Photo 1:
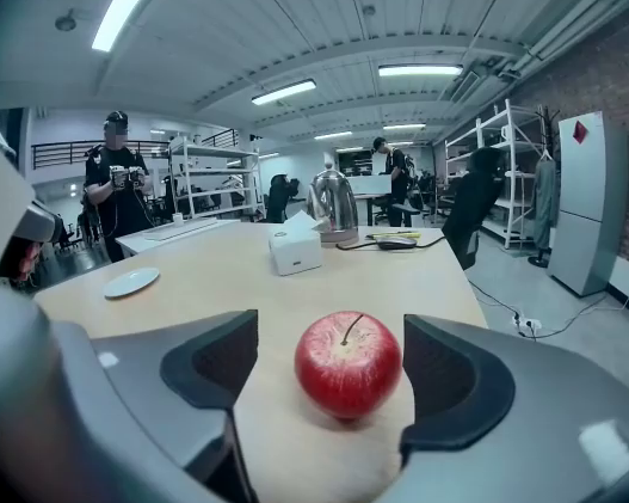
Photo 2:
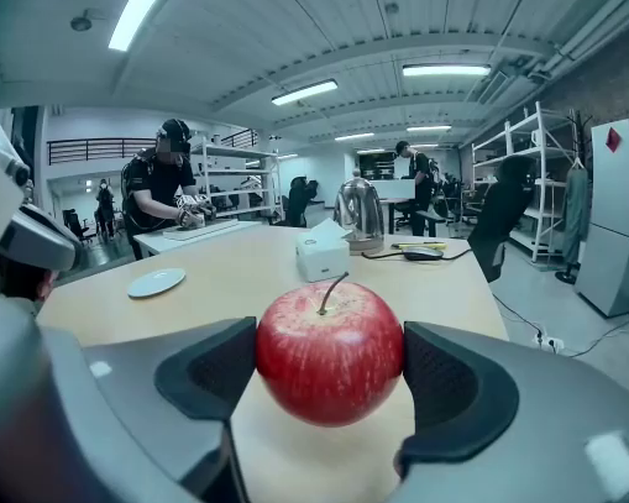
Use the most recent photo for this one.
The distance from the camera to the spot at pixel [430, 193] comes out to two hundred three centimetres.
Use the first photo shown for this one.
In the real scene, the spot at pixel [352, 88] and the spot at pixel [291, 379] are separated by four hundred thirteen centimetres, point to point.
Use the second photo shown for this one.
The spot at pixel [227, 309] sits thirty-one centimetres from the camera.
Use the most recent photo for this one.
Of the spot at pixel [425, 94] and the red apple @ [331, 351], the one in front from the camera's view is the red apple @ [331, 351].
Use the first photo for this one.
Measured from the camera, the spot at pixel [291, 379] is sixteen centimetres away.
